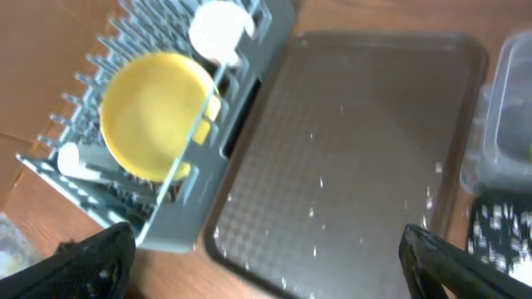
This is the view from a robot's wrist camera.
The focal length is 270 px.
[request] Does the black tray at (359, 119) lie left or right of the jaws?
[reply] right
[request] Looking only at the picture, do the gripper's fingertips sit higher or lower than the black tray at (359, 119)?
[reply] lower
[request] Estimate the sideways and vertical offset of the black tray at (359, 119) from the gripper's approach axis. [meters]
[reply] right by 0.134 m, down by 0.050 m
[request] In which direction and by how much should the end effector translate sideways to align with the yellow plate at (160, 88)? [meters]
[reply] left by 0.152 m
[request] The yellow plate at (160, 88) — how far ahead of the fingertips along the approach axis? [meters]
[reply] about 0.318 m
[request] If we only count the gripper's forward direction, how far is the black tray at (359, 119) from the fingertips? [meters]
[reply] about 0.293 m
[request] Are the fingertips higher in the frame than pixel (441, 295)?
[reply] yes
